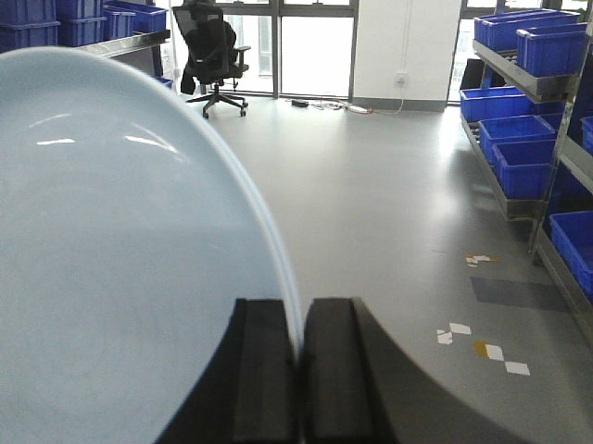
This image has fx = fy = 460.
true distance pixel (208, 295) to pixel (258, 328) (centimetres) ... 4.6
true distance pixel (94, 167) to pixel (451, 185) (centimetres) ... 292.5
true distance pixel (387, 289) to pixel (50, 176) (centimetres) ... 179.4
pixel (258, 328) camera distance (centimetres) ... 9.8
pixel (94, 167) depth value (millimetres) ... 149
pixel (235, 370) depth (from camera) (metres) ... 0.085
